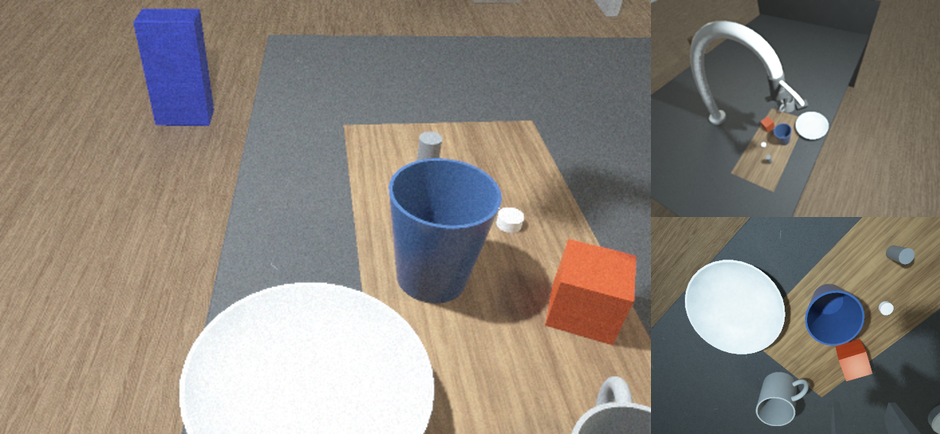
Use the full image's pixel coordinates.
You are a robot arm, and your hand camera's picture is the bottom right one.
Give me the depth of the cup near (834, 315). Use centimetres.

Maybe 40 centimetres.

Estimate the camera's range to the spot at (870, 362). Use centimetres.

About 45 centimetres from the camera.

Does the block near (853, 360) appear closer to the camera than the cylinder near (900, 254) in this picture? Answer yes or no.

no

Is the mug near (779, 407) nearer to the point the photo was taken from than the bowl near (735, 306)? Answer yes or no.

no

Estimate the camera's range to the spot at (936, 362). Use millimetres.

Close to 446 millimetres.

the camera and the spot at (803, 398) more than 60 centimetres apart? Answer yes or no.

no

